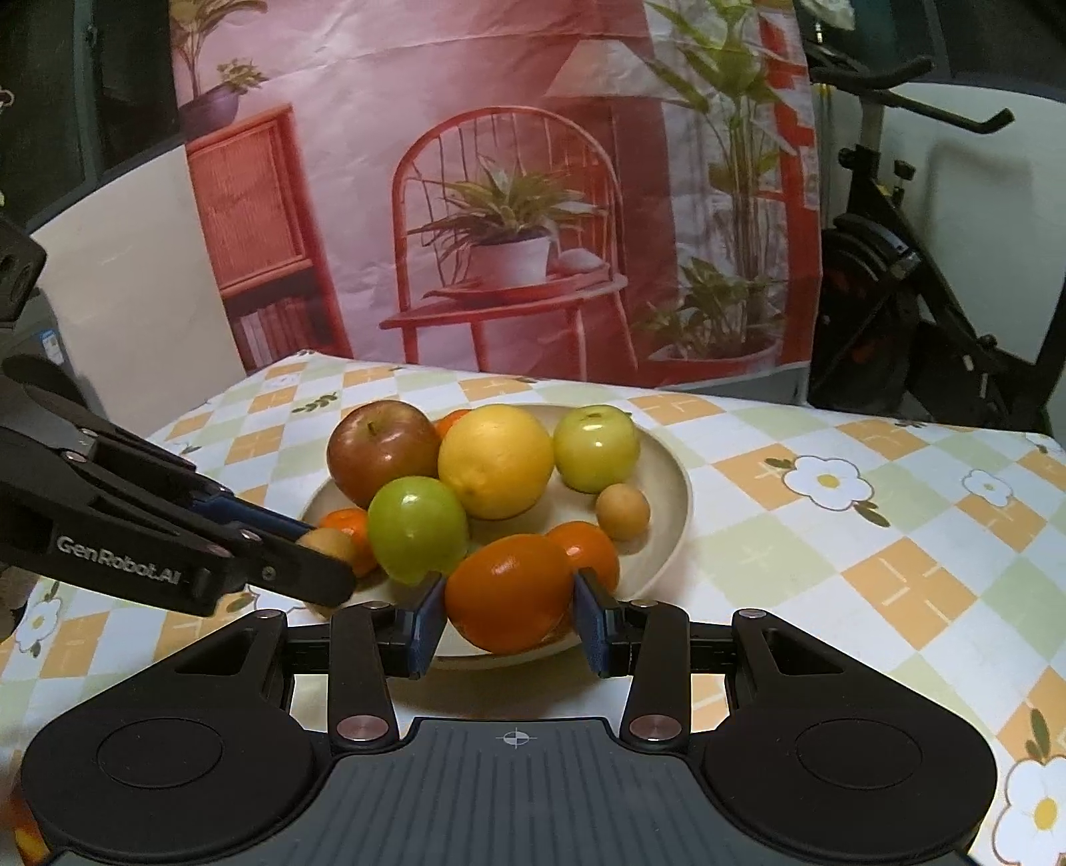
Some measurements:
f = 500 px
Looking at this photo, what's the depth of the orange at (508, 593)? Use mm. around 130mm
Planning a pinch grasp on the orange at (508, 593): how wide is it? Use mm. around 37mm
